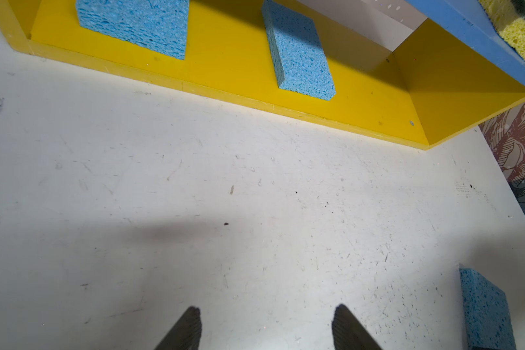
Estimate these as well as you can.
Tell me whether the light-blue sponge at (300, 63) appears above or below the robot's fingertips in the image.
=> Above
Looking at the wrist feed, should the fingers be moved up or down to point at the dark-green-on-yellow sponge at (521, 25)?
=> up
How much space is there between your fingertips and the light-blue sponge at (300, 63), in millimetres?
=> 250
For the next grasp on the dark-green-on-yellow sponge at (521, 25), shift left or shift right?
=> right
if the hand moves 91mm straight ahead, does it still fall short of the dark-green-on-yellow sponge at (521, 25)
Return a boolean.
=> True
